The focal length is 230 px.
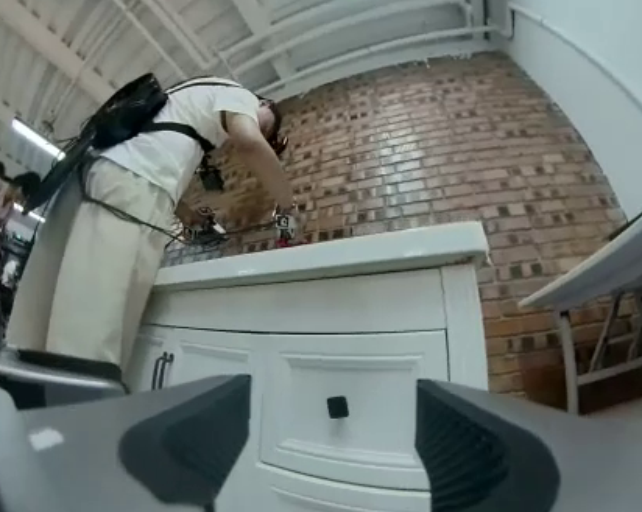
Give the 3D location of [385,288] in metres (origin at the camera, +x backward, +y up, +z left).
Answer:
(-0.340, -0.049, -0.097)

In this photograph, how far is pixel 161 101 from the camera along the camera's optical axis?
555mm

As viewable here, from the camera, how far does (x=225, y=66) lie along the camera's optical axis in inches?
60.85

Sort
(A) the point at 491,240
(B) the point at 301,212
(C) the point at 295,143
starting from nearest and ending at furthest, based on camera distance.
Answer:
(A) the point at 491,240, (B) the point at 301,212, (C) the point at 295,143

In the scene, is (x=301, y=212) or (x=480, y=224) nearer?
(x=480, y=224)

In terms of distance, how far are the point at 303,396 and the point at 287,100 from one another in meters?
1.970

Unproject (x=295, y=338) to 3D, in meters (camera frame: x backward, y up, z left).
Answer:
(-0.368, -0.134, 0.042)

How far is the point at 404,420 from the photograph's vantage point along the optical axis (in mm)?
260

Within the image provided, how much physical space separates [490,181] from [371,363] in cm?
85.7

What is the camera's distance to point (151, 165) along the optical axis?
1.739 ft

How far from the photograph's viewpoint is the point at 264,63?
1.596 metres

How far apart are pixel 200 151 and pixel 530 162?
3.968 ft

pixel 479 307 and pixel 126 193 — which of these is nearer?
pixel 479 307

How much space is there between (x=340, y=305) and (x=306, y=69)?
1985 mm

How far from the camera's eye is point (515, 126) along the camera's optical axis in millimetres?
778

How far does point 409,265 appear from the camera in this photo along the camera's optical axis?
0.325 m

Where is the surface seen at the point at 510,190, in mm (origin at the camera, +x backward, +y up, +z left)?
(-716, 250, -699)

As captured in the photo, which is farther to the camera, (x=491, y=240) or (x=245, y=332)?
(x=491, y=240)

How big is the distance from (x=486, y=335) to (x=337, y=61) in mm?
1854

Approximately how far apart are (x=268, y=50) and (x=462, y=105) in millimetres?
1460

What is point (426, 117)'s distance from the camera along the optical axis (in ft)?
3.287

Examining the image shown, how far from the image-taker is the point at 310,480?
262 millimetres

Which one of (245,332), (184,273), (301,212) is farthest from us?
(301,212)
